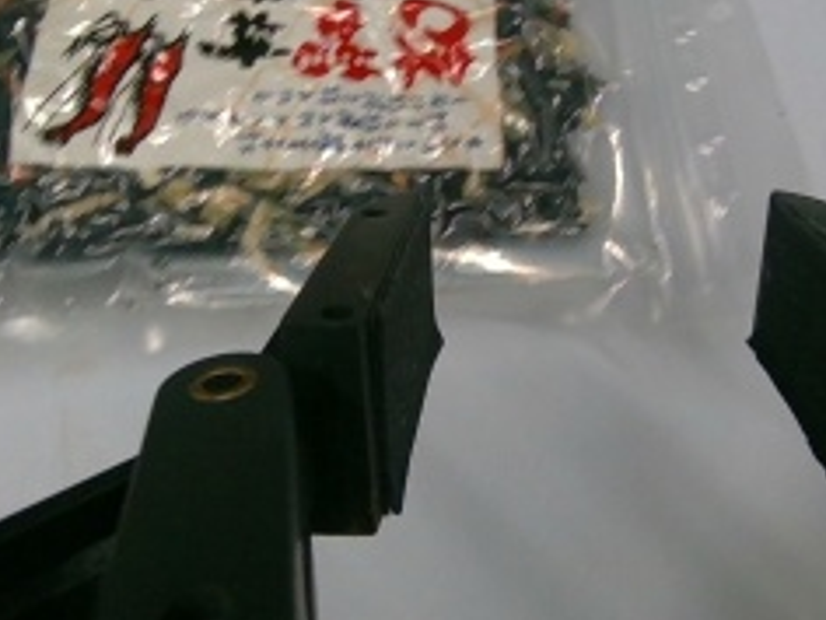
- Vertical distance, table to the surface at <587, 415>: 0 mm
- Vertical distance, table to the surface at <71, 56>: 29 mm
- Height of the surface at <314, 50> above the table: 24 mm
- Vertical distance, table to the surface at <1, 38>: 31 mm
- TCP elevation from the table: 82 mm
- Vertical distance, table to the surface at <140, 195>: 24 mm
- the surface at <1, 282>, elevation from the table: 21 mm
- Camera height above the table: 184 mm
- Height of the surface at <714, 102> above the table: 0 mm
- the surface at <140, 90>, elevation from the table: 26 mm
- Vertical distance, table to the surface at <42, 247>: 23 mm
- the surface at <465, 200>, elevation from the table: 17 mm
